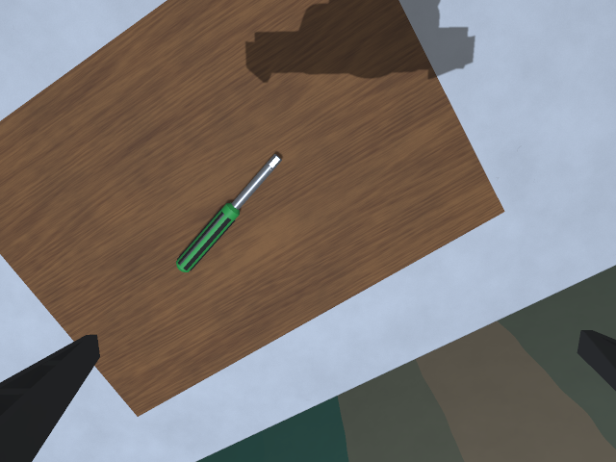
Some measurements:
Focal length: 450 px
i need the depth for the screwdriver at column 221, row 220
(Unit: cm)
38.7 centimetres.
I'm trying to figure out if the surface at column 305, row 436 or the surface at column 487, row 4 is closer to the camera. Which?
The surface at column 487, row 4.
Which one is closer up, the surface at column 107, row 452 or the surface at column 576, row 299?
The surface at column 107, row 452.
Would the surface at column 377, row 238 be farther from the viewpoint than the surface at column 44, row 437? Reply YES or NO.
YES.
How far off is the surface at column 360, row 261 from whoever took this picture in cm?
42.1 centimetres.
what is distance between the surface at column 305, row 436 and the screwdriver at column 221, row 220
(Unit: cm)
64.3 centimetres.
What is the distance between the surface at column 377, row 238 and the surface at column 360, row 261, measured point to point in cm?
2.7 centimetres.
